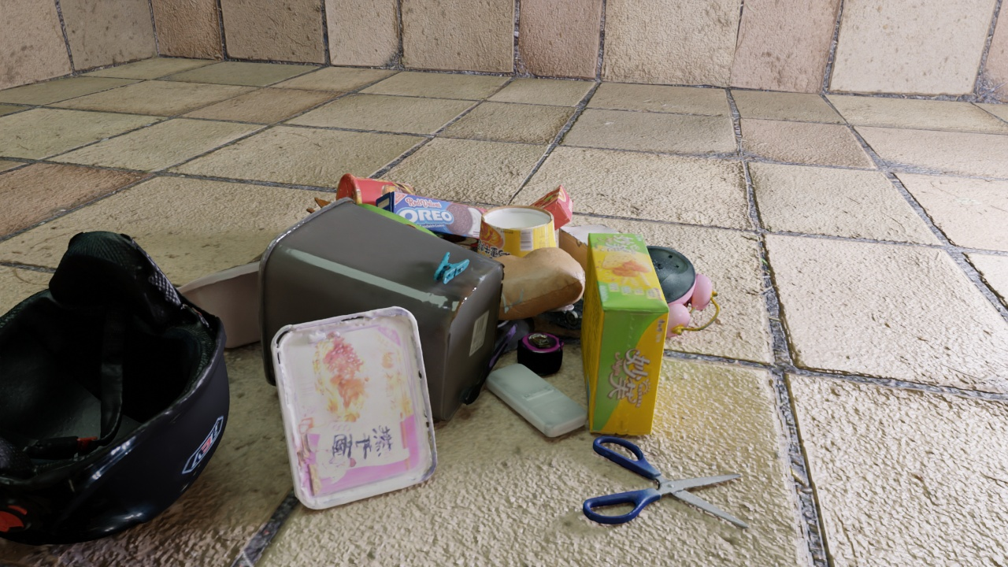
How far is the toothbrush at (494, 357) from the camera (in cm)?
86.1
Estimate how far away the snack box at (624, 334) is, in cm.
82.8
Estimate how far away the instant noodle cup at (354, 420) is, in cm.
69.7
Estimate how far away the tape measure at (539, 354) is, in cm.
88.9
